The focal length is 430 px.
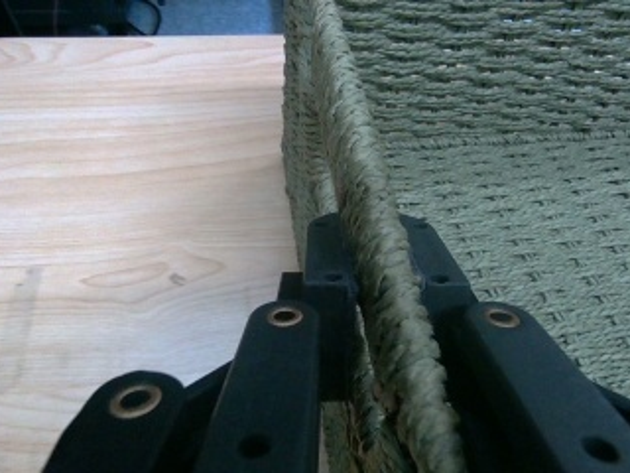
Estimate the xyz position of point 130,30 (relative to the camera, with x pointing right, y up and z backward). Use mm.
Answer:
(-591, 661, -1383)

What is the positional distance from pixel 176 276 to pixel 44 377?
6.2 centimetres

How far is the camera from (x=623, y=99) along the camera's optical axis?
0.24 m

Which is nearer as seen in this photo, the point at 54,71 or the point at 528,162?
the point at 528,162

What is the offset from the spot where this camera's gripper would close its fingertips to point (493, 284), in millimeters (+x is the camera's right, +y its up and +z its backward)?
(69, -14, -80)

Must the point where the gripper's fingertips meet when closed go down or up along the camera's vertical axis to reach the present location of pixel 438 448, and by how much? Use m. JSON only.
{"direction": "down", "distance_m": 0.022}

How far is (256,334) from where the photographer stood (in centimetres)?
6.9

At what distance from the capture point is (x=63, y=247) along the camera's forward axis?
7.92 inches

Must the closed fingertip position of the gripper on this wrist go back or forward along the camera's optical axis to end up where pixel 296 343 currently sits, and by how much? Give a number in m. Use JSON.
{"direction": "back", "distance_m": 0.047}

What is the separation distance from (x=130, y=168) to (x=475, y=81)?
18.8 centimetres

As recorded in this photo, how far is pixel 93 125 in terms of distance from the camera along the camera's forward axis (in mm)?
250

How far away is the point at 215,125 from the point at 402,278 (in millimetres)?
207

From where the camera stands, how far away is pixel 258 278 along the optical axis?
19.6cm

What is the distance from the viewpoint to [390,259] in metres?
0.08

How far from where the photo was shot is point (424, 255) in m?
0.09

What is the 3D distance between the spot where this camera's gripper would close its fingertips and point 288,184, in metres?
0.11

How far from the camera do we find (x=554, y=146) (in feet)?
0.81

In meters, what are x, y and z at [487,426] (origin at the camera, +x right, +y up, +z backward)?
(0.024, -0.027, -0.059)

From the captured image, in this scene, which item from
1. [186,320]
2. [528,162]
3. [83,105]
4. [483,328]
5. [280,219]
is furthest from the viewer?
[83,105]

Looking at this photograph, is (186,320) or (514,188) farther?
(514,188)

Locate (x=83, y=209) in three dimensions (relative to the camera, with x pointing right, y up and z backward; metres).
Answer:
(-0.115, 0.013, -0.214)

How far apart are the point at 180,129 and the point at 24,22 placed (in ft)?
3.91

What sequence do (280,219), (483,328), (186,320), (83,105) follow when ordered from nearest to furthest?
(483,328) < (186,320) < (280,219) < (83,105)

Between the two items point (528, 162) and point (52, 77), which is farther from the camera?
point (52, 77)

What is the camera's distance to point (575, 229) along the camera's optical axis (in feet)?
0.70

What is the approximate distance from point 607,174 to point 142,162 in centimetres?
26.0

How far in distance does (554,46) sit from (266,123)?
159 mm
